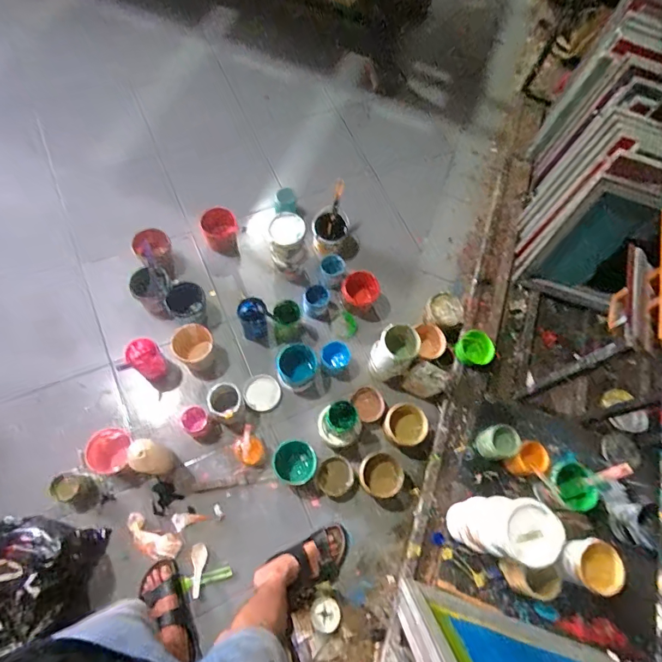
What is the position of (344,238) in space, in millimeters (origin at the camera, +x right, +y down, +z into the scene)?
(52, -344, 1619)

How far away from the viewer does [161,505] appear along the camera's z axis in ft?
4.19

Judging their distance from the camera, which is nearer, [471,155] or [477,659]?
[477,659]

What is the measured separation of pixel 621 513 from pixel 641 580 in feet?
0.46

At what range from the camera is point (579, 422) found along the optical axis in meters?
1.17

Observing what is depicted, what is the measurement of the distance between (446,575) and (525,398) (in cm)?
54.7

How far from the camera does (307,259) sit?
152.2 cm

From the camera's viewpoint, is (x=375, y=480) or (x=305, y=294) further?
(x=305, y=294)

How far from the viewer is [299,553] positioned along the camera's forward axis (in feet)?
4.15

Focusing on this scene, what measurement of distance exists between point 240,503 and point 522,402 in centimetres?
89.6

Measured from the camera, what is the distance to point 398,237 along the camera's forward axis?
1691 millimetres

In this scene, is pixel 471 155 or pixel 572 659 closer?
pixel 572 659

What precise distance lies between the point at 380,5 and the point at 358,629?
2517 millimetres

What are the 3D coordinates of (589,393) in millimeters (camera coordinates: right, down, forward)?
(689, 168, 1160)

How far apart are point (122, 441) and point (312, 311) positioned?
716 mm

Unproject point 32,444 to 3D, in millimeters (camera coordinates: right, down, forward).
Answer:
(-892, 340, 1299)

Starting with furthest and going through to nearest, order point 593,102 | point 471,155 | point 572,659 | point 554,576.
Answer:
point 471,155 → point 593,102 → point 554,576 → point 572,659

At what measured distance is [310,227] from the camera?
156.3cm

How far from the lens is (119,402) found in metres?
1.42

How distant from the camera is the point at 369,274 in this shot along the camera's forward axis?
59.88 inches

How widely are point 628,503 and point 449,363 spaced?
60.1 centimetres

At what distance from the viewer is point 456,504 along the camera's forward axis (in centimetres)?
122.3

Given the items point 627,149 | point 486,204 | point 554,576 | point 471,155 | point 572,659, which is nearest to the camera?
point 572,659
